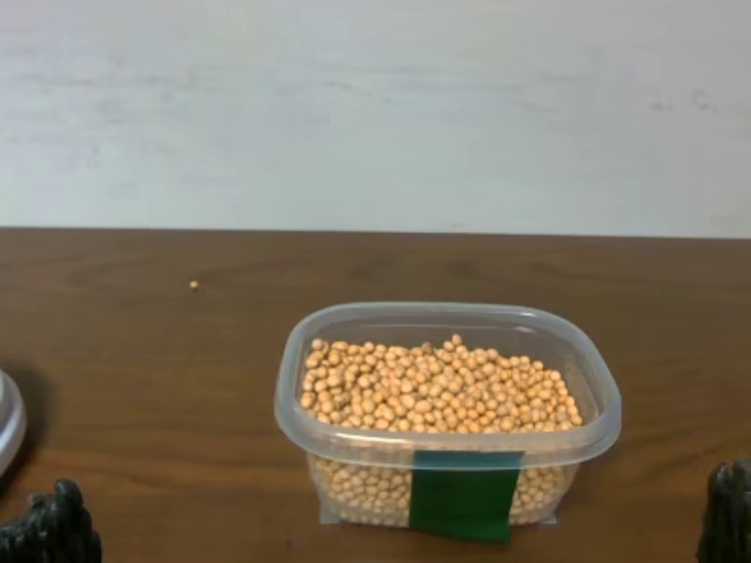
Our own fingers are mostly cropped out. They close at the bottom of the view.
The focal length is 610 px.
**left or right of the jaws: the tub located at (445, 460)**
right

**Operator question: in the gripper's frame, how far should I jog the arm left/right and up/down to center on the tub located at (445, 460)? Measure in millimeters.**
right by 24 millimeters, down by 82 millimeters

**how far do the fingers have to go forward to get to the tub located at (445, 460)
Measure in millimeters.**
about 132 millimeters

